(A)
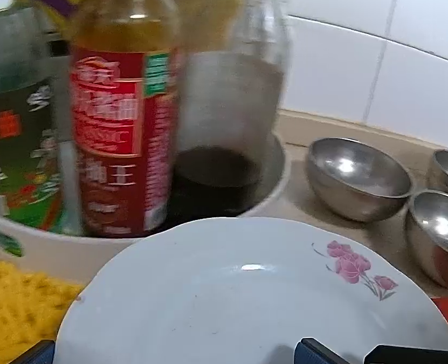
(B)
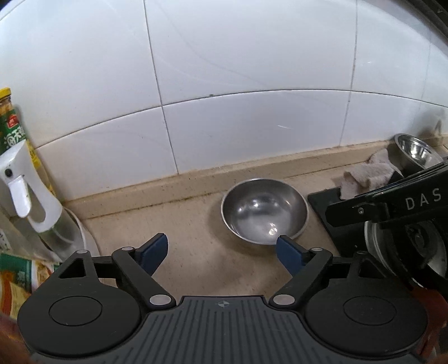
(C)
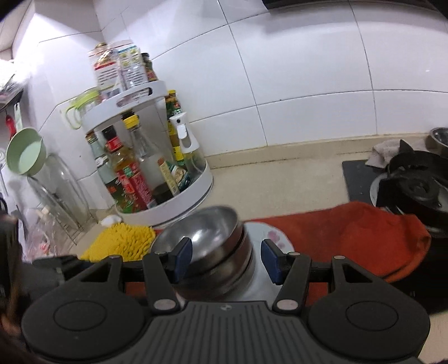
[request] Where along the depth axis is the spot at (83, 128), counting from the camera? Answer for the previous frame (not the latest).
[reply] 9.9 inches
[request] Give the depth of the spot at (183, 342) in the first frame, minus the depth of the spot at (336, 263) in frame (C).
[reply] 2.5 inches
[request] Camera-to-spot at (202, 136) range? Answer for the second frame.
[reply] 12.3 inches
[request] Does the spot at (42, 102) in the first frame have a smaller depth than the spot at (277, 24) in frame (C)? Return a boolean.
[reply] true
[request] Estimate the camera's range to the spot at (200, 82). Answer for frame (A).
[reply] 9.4 inches
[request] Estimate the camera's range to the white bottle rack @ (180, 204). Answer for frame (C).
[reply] 18.6 inches
